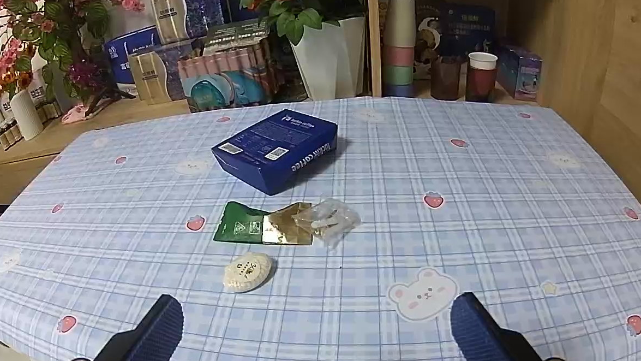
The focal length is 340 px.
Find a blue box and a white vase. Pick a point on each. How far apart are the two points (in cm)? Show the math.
Blue box: pixel (264, 154), depth ≈ 44.8 cm
White vase: pixel (328, 53), depth ≈ 63.1 cm
Offset in the image plane ≈ 25.4 cm
Depth offset = 63.1 - 44.8 = 18.3 cm
Straight-line distance = sqrt(offset in the image plane^2 + depth offset^2) = sqrt(25.4^2 + 18.3^2) = 31.3 cm
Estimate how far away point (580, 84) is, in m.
0.540
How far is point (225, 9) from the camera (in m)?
0.771
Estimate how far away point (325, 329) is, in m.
0.281
